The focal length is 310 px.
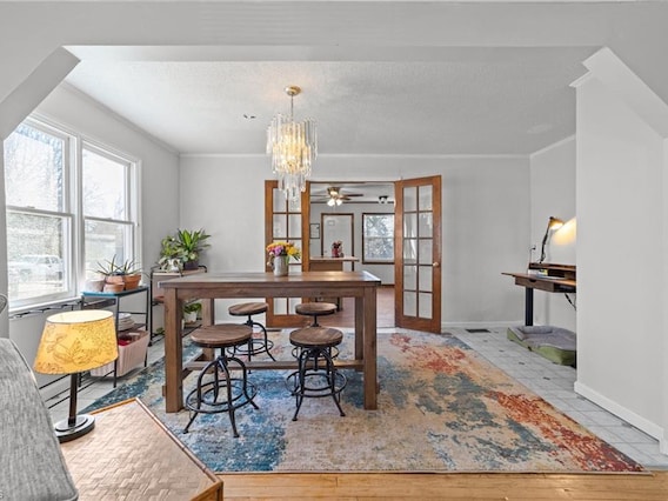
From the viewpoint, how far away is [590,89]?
244 cm

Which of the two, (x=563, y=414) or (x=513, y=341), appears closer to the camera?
(x=563, y=414)

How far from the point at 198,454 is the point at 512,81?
3.51 m

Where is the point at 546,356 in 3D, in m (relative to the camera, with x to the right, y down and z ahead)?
(2.20, 1.11, 3.28)

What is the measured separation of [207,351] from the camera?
9.58 ft

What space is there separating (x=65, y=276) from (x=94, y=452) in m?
2.30

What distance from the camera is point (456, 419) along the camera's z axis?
2.15 meters

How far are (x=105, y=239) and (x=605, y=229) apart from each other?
4.51 metres

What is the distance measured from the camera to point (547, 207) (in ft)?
14.1

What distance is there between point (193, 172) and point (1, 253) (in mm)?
3251

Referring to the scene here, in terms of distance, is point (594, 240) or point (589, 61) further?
point (594, 240)

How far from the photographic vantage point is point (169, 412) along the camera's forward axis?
2216 mm

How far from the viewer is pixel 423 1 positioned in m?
1.66

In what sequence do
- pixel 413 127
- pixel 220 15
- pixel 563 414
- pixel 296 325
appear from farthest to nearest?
1. pixel 296 325
2. pixel 413 127
3. pixel 563 414
4. pixel 220 15

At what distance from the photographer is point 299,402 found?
7.06 ft

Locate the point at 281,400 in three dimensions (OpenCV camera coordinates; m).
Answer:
(-0.41, 1.16, 2.41)

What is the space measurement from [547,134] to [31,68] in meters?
4.74

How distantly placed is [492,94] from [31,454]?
3.48 m

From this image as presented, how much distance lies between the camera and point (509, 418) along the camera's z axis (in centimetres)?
217

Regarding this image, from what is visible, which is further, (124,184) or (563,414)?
(124,184)

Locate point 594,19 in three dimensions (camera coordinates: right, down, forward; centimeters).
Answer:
(138, -122, 168)

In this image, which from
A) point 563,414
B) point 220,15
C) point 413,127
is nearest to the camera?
point 220,15

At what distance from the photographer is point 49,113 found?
2456 mm
